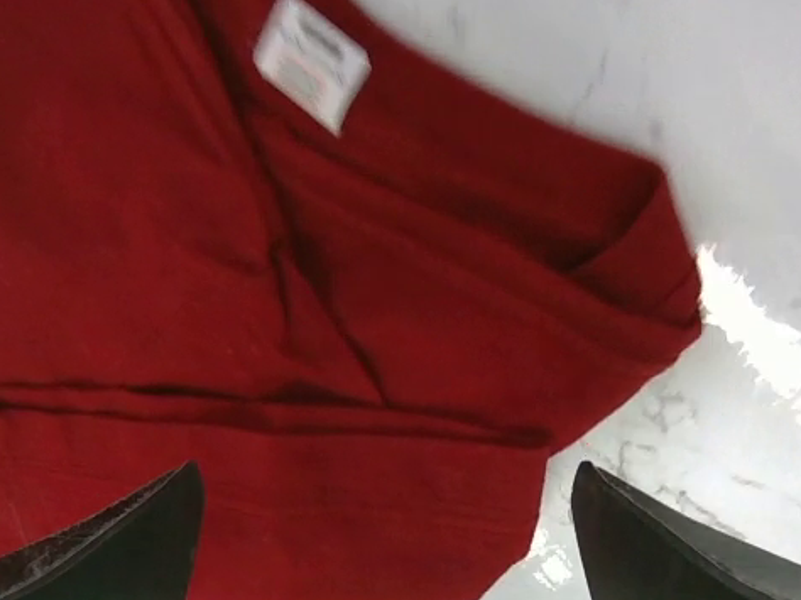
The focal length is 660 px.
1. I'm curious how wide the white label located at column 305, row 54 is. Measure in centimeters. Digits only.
2.8
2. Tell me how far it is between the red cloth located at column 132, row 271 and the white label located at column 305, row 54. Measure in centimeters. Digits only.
7.7
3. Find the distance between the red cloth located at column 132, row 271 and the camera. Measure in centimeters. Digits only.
19.0
